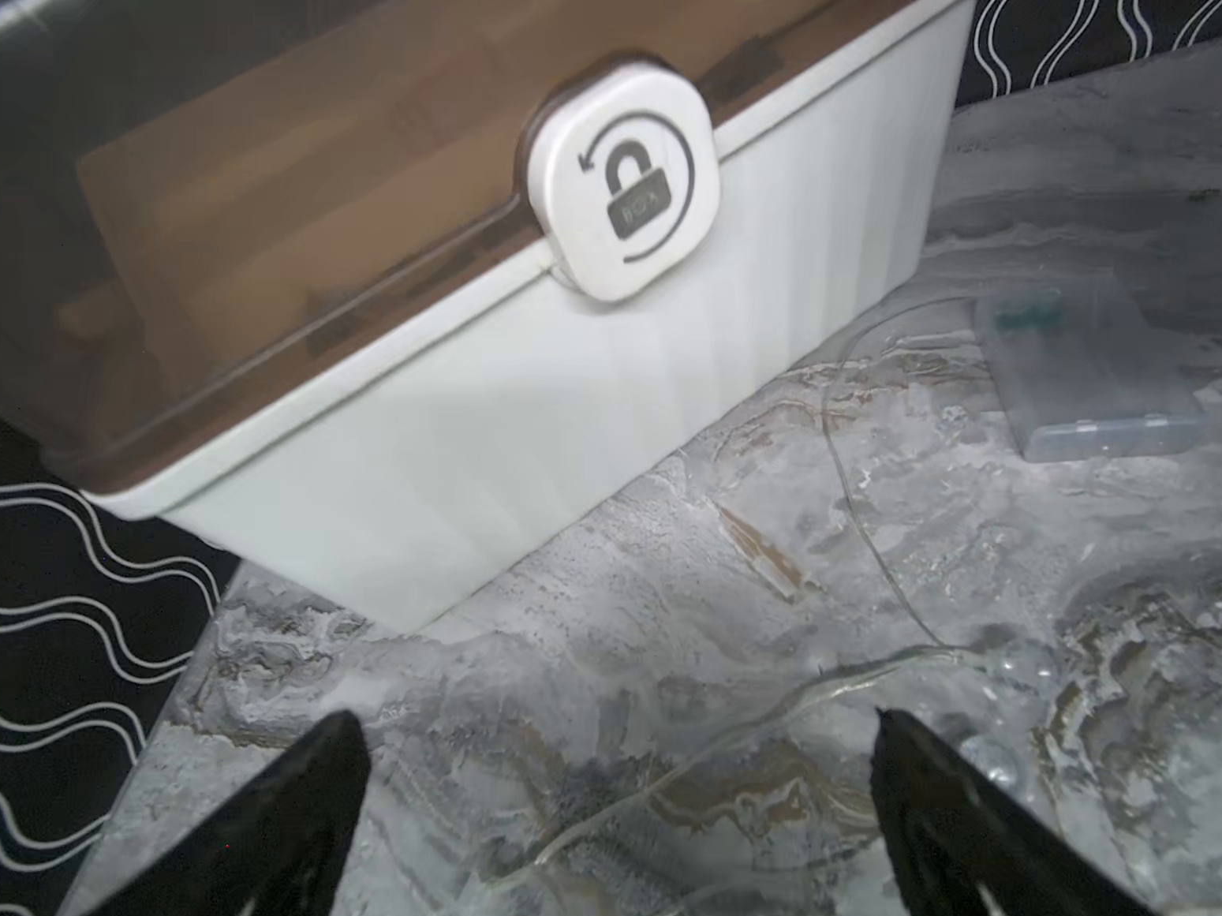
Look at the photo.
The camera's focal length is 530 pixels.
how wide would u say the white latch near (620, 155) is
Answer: Approx. 5.1 centimetres
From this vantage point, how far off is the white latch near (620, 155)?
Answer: Approx. 13.1 centimetres
